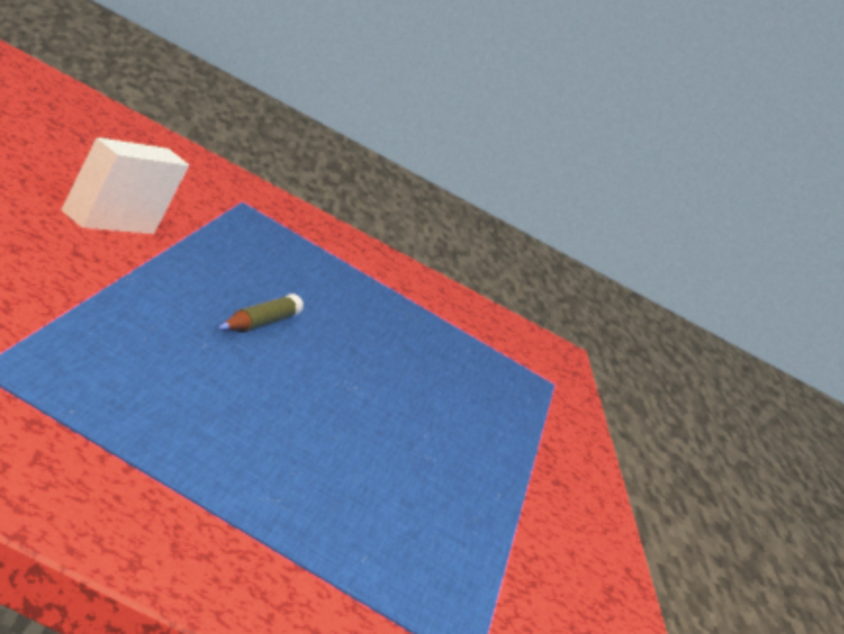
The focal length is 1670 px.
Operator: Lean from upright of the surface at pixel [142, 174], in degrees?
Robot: 0 degrees.
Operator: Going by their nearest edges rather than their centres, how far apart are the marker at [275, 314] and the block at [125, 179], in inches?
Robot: 3.8in.
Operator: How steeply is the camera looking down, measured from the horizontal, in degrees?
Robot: 15 degrees.
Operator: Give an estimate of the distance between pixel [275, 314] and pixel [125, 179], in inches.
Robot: 5.0in.
